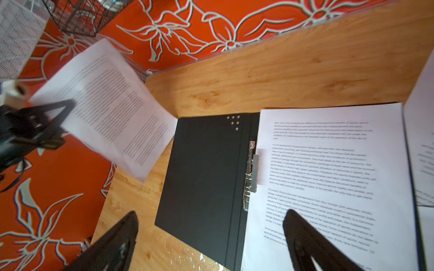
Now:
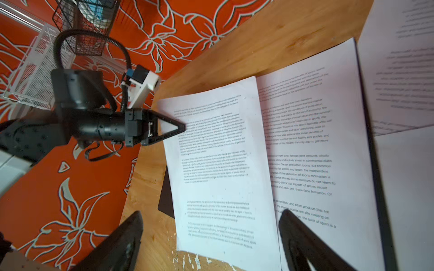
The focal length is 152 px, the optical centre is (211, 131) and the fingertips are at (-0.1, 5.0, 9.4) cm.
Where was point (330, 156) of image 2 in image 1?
[373, 214]
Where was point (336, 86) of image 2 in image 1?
[381, 146]
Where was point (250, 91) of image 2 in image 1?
[281, 122]
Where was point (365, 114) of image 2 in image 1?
[411, 183]
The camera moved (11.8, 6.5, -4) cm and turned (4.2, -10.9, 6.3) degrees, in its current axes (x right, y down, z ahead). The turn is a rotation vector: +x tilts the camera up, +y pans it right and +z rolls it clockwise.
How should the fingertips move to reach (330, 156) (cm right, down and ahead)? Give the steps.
Same point in image 1: (373, 214)
Lens distortion: small
Without the rotation = (373, 214) rotated by (-4.2, 10.9, -6.3) degrees = (477, 230)
Shift in x = 477 - 330 = 147 px
Pixels from centre = 477 - 211 = 266 px
Depth = (focal length × move right - pixels from centre × move ahead) / shift = (152 × 11.8 - 266 × (-4)) / 147 = (1793.6 - (-1064)) / 147 = 2857.6 / 147 = 19.4 cm
Right of the camera ≈ 15.2 cm
Down from the camera ≈ 3.0 cm
Offset = (right, down, depth) - fingertips = (15.2, 3.0, 19.4) - (-0.1, 5.0, 9.4) = (15.3, -2.0, 10.0) cm
Between the fingers? no
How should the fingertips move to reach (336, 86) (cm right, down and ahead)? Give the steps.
Same point in image 1: (381, 146)
Lens distortion: small
Without the rotation = (381, 146) rotated by (-4.2, 10.9, -6.3) degrees = (468, 137)
Shift in x = 468 - 336 = 132 px
Pixels from centre = 468 - 211 = 257 px
Depth = (focal length × move right - pixels from centre × move ahead) / shift = (152 × 11.8 - 257 × (-4)) / 132 = (1793.6 - (-1028)) / 132 = 2821.6 / 132 = 21.4 cm
Right of the camera ≈ 17.6 cm
Down from the camera ≈ -5.9 cm
Offset = (right, down, depth) - fingertips = (17.6, -5.9, 21.4) - (-0.1, 5.0, 9.4) = (17.7, -10.9, 12.0) cm
Between the fingers? no
